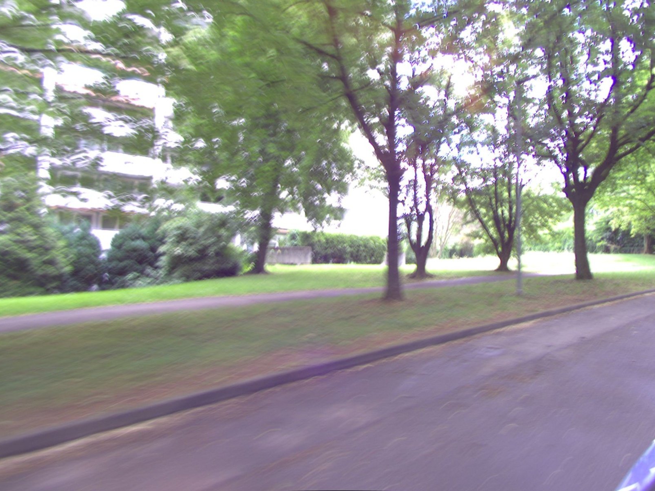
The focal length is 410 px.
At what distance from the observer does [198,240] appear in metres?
21.0

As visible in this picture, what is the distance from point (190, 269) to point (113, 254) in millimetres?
3898

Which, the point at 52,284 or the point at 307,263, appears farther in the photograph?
the point at 307,263

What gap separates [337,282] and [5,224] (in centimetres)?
1368

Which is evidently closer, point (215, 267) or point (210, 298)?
point (210, 298)

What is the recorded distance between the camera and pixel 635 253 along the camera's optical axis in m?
39.4

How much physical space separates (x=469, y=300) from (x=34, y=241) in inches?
683

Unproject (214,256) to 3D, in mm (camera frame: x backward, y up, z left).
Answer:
(-21036, -536, 5753)

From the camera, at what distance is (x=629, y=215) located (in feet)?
84.6

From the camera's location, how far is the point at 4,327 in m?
8.45

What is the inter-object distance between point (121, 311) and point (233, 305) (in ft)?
8.77

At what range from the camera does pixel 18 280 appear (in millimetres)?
16613

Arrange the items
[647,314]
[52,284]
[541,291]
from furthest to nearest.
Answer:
[52,284] → [541,291] → [647,314]

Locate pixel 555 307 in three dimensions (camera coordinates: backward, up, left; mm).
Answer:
(-8582, -1282, -4906)

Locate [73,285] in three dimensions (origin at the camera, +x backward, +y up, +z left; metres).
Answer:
(-18.99, -1.75, 11.59)

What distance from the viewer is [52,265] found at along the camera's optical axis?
18.1 m

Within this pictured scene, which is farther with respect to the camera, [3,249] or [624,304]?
[3,249]

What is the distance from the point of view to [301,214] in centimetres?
2596

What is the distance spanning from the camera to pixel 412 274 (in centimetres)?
2062

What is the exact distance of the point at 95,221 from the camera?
29306 mm

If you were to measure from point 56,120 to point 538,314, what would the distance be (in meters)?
8.92

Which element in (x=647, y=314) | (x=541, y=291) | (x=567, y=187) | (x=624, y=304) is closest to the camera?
(x=647, y=314)

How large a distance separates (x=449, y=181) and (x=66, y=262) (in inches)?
910
